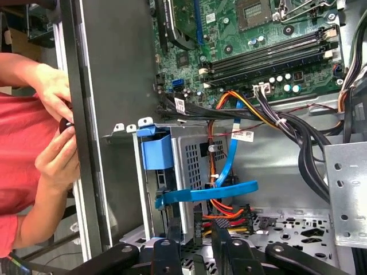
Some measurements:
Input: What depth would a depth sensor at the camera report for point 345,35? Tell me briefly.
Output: In camera coordinates, point 345,35 has a depth of 24.9 centimeters.
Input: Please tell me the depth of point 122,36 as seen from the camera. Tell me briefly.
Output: From the viewpoint of this photo, point 122,36 is 29.7 centimeters away.
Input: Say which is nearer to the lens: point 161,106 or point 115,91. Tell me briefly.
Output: Comparing point 161,106 and point 115,91, the smaller distance from the camera belongs to point 115,91.
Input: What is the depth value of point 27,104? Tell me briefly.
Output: In camera coordinates, point 27,104 has a depth of 65.3 centimeters.
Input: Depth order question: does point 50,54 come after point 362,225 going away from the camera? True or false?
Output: true
